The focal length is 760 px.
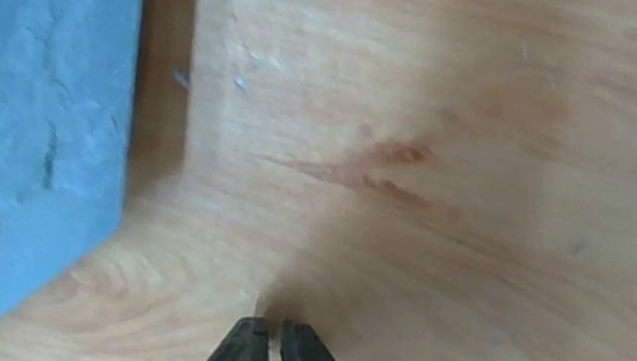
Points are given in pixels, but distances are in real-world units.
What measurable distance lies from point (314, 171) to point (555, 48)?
44mm

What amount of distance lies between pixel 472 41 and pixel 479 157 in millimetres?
19

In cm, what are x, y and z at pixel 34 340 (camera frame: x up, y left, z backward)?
(-3.6, 6.4, -16.5)

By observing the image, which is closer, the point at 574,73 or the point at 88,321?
the point at 574,73

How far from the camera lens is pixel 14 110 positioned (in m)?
0.129

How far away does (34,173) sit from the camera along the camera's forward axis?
13.0cm

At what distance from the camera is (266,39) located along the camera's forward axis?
12.8 cm

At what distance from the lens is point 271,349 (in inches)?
5.91

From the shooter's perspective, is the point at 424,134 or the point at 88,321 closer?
the point at 424,134

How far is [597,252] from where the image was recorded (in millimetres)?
129

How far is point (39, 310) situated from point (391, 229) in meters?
0.081

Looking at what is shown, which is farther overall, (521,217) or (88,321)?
(88,321)

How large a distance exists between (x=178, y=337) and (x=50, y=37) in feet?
0.217

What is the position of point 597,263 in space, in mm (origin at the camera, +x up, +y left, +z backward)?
(-14, -47, -129)

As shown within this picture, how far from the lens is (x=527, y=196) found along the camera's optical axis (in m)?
0.128

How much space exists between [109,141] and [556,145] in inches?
2.84

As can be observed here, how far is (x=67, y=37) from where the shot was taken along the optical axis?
4.75 inches

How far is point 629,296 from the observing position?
0.130m

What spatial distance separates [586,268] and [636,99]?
0.098 ft

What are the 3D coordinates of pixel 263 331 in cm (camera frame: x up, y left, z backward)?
(-2.8, 1.0, -13.8)

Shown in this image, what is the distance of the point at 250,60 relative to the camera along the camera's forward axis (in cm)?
13.0
